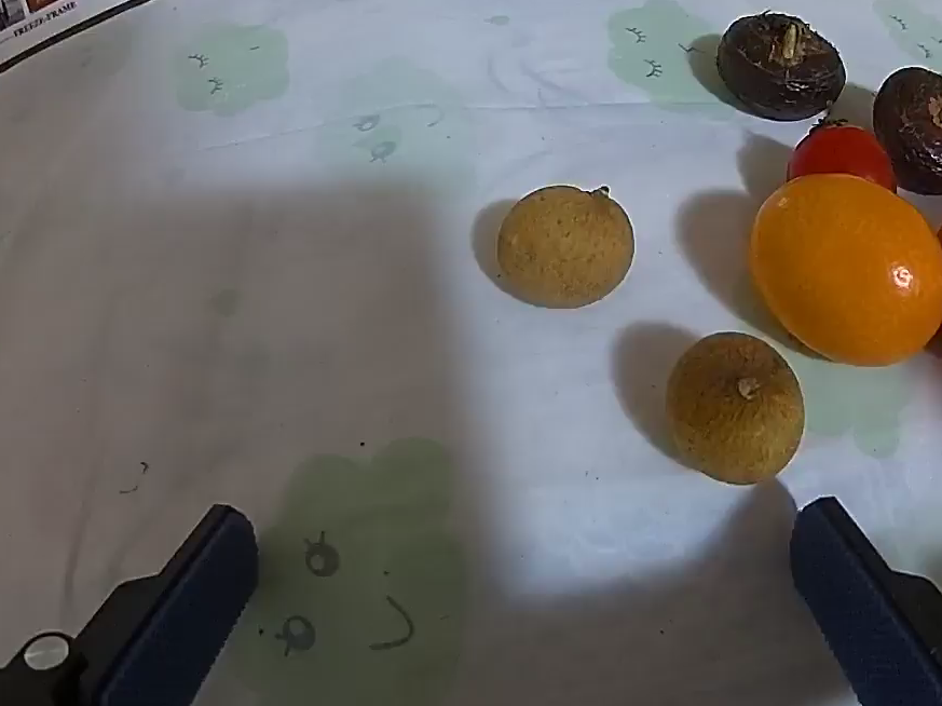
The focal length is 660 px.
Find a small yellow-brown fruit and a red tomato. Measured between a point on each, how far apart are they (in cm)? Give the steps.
Small yellow-brown fruit: at (735, 406), depth ~ 10.5 cm
Red tomato: at (837, 147), depth ~ 14.2 cm
Gap in the image plane ~ 6.9 cm
Depth gap = 14.2 - 10.5 = 3.7 cm
Straight-line distance = sqrt(gap in the image plane**2 + depth gap**2) = sqrt(6.9**2 + 3.7**2) = 7.8 cm
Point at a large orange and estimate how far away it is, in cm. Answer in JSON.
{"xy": [849, 265], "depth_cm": 11.4}
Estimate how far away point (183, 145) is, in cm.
18.5
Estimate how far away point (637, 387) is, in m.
0.13
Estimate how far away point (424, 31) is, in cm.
21.7
